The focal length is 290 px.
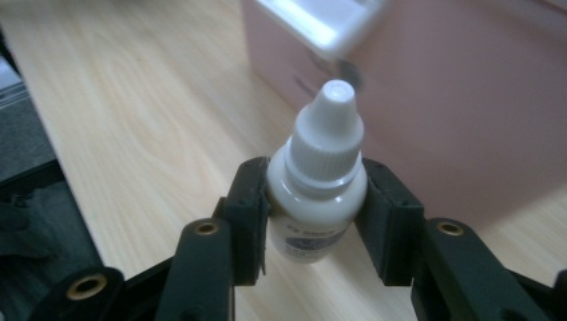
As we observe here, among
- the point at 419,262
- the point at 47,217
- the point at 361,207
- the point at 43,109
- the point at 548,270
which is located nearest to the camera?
the point at 419,262

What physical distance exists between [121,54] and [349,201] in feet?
0.843

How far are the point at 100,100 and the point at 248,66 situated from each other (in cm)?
11.8

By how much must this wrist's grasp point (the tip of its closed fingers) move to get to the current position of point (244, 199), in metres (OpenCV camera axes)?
(-0.019, 0.004, -0.036)

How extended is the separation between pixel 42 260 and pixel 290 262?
226 millimetres

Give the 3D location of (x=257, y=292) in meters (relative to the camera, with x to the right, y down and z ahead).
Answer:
(-0.014, 0.070, 0.153)

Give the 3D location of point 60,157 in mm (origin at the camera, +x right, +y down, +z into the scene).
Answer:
(-151, -2, 196)

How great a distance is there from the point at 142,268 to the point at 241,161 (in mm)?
85

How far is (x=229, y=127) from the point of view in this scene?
0.690 ft

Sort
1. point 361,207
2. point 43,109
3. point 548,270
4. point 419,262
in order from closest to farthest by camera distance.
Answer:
point 419,262 < point 361,207 < point 548,270 < point 43,109

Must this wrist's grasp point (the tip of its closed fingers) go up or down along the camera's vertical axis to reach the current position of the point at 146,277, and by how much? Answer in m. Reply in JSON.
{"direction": "down", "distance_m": 0.019}

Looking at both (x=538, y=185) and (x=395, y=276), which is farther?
(x=538, y=185)

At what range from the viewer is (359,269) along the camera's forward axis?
160 millimetres

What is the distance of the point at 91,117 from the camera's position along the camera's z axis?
0.704 feet

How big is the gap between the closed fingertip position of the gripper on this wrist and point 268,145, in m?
0.094

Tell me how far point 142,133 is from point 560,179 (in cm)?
22.6

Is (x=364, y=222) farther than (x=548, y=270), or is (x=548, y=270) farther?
(x=548, y=270)

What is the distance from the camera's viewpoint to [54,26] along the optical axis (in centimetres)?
27.3

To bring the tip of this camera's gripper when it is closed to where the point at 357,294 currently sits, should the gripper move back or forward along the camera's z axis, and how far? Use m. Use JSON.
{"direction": "forward", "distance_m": 0.041}

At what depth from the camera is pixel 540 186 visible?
106 millimetres

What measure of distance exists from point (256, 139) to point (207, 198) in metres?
0.053

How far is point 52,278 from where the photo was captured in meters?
0.240

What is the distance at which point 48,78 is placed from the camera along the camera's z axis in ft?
0.775

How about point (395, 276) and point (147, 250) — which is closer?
point (395, 276)

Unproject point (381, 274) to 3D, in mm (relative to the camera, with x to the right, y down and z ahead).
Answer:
(26, 31, 77)

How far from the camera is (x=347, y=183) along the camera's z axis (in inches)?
3.06

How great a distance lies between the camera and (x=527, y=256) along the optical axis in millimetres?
164
